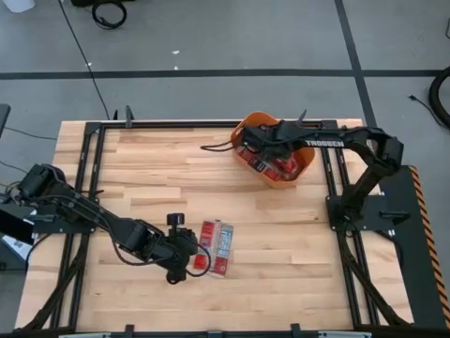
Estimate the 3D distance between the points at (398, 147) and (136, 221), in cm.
62.7
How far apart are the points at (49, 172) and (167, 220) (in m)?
0.325
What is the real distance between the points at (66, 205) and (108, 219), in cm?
9.2
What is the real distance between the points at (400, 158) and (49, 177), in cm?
80.4
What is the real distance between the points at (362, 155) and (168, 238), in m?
0.514
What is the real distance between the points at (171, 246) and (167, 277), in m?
0.157
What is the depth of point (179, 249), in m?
0.685
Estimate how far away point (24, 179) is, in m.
0.663
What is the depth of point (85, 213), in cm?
64.9
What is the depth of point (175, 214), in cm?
82.8
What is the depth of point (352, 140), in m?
0.686
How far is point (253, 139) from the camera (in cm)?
85.1
